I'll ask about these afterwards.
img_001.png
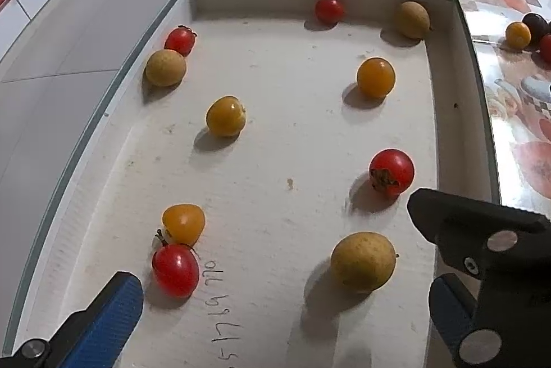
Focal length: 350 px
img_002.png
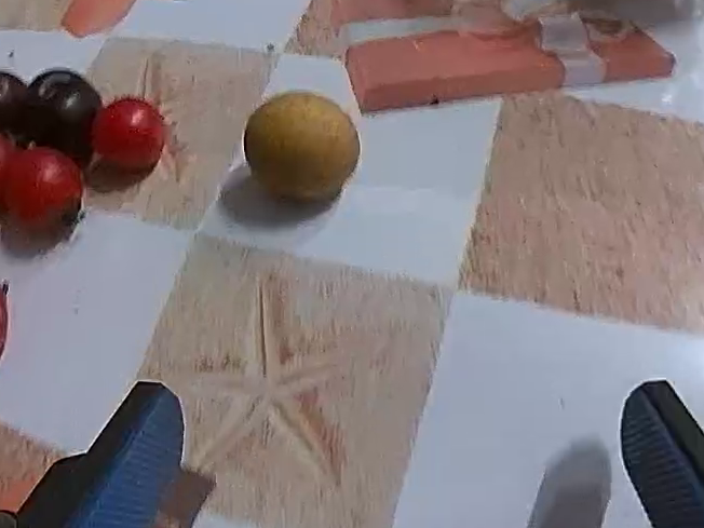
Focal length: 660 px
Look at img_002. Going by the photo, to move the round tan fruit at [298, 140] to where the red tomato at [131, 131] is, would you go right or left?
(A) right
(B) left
(B)
